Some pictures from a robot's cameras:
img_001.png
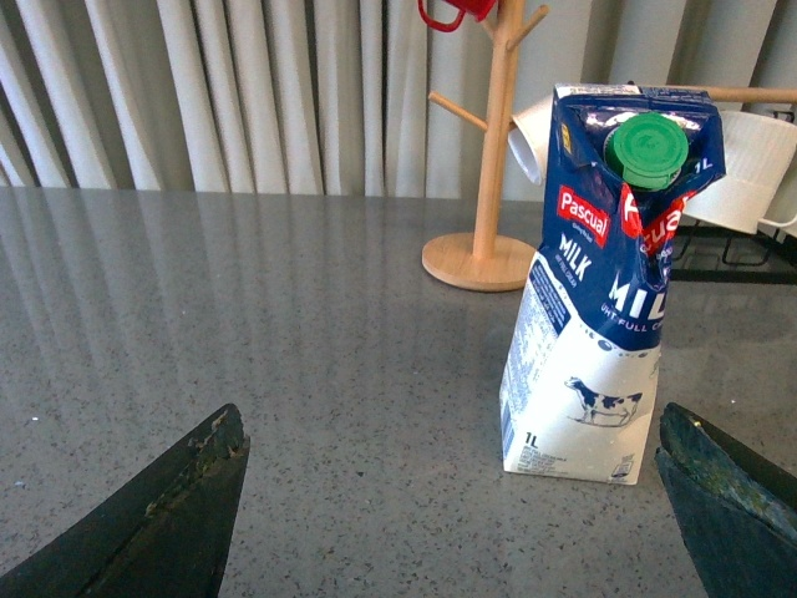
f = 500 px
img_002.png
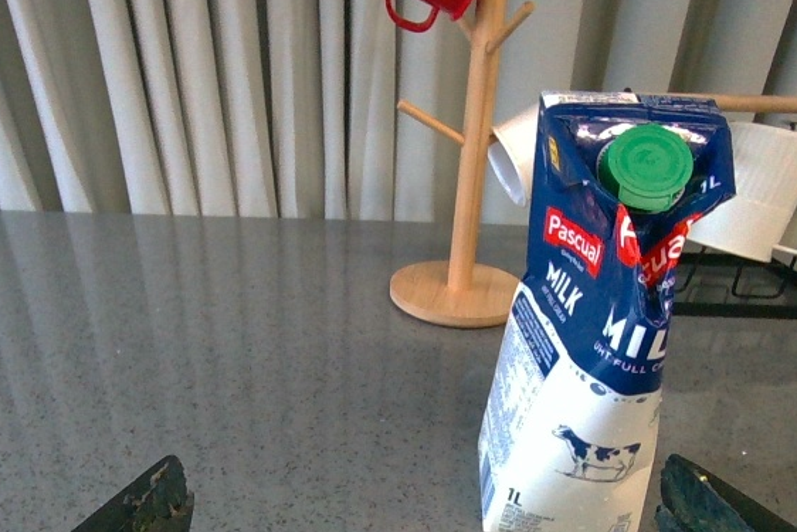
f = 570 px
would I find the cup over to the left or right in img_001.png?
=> right
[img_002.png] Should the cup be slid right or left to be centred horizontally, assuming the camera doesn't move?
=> left
